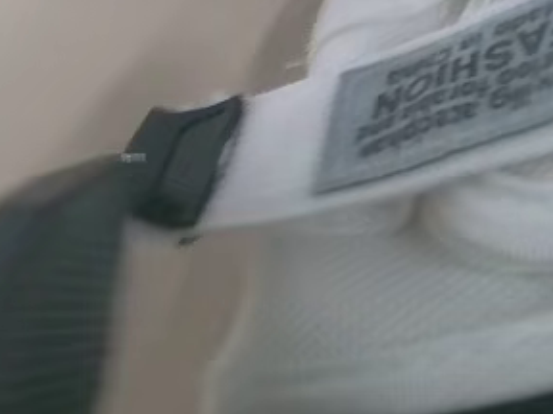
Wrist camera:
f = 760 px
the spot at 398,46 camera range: 3.9 inches.
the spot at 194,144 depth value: 4.1 inches.
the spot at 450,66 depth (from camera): 3.5 inches.
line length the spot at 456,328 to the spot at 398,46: 1.5 inches.
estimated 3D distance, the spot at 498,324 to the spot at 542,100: 1.0 inches.
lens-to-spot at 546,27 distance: 3.3 inches.
